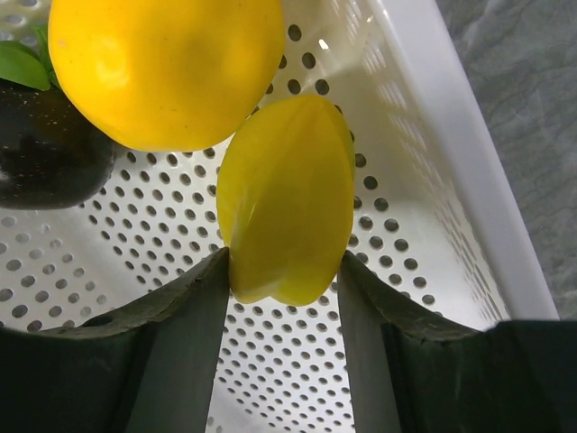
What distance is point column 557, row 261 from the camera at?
Estimated at 16.4 centimeters.

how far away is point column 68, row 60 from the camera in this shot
Approximately 9.9 centimeters.

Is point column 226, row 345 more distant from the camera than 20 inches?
no

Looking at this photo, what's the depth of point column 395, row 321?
7.6 centimeters.

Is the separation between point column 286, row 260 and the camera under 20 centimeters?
yes

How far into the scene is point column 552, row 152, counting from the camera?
Roughly 14.5 centimeters.

